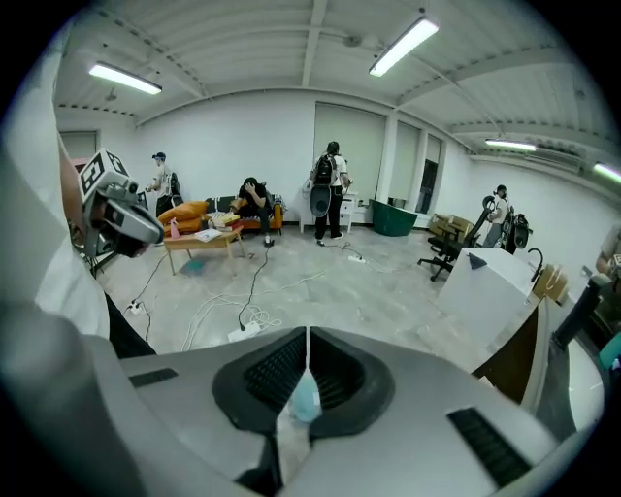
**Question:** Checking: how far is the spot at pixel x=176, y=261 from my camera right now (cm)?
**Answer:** Maybe 160.3 centimeters.

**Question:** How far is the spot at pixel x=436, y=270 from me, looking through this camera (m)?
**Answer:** Somewhere near 1.690 meters.

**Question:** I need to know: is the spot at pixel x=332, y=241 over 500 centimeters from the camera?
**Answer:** no

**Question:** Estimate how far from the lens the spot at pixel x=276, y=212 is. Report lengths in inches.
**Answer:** That's 89.0 inches.

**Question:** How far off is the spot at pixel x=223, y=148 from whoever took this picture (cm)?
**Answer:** It's about 212.8 centimeters away.

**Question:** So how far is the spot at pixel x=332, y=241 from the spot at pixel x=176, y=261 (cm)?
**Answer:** Looks like 235.5 centimeters.

